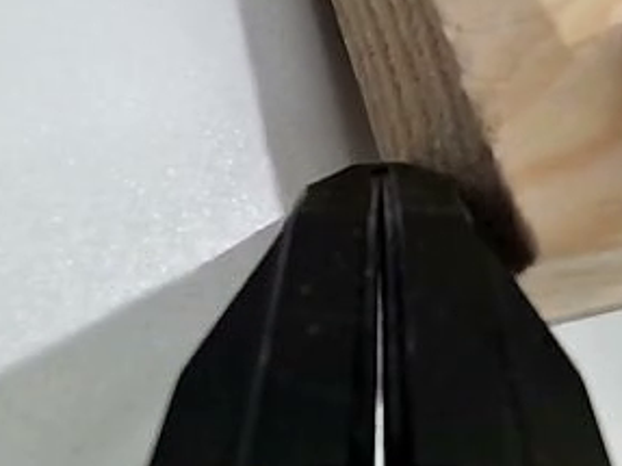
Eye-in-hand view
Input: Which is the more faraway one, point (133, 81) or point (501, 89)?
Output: Point (133, 81) is the more distant one.
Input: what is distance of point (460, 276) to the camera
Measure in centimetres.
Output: Estimated at 6.8 cm.
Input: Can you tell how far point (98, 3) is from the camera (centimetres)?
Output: Maybe 11.6 cm.
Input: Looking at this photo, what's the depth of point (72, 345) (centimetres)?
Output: That's 9.8 cm.
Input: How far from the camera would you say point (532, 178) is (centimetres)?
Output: 7.9 cm from the camera.
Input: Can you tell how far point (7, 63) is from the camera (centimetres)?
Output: Estimated at 10.8 cm.
